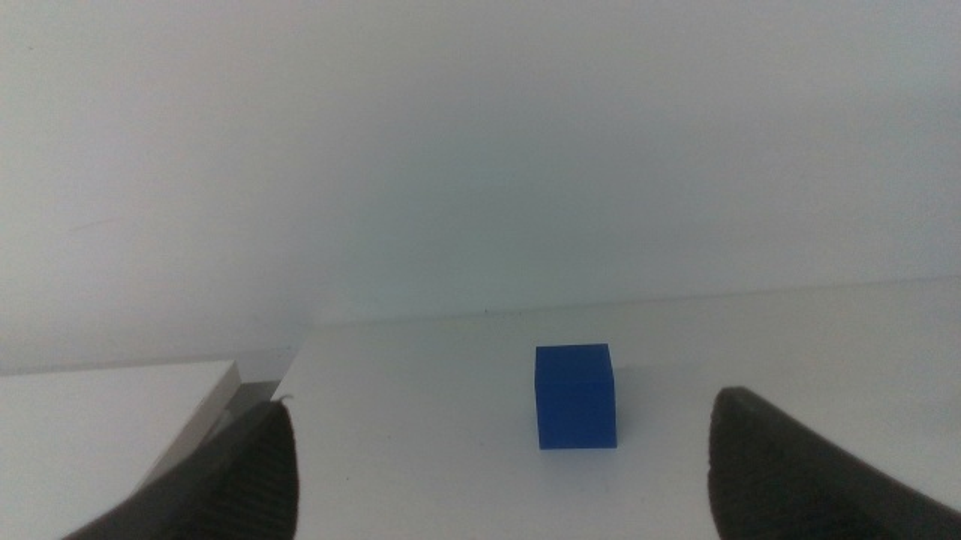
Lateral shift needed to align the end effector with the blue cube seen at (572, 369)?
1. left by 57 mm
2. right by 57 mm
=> 2
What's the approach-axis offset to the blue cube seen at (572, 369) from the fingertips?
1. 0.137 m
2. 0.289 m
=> 2
